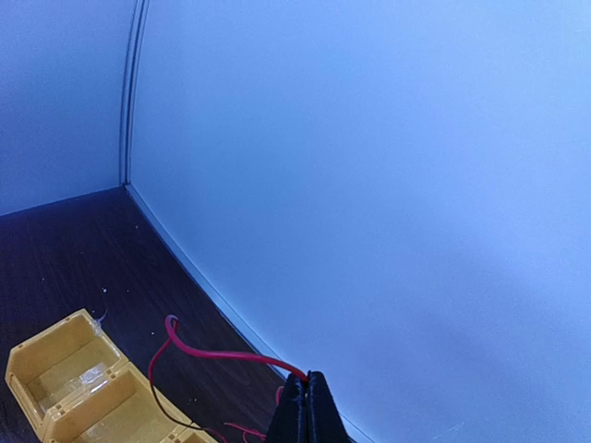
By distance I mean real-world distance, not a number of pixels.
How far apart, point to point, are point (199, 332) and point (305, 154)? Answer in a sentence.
Measured in 3D, the distance from point (199, 332) to point (305, 154) is 36.0 centimeters.
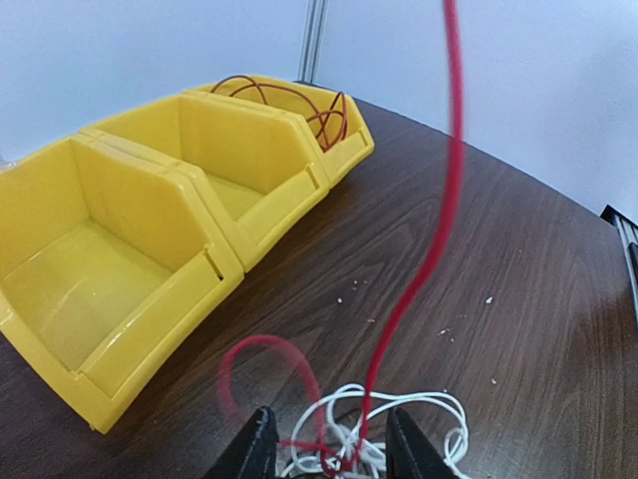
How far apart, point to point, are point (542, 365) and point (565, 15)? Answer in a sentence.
Measured in 3D, the distance from point (542, 365) to point (565, 15) is 55.2 centimeters.
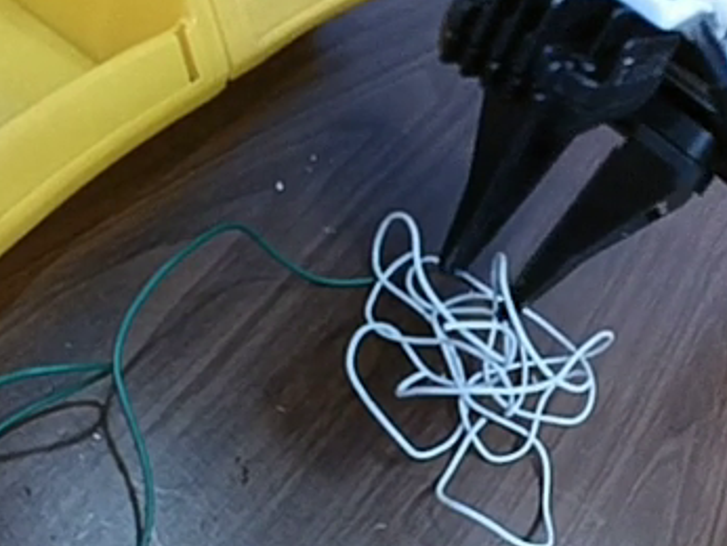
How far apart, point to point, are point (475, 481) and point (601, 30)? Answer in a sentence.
Measured in 3D, the distance from point (475, 481) to point (601, 30) is 15.5 centimeters.
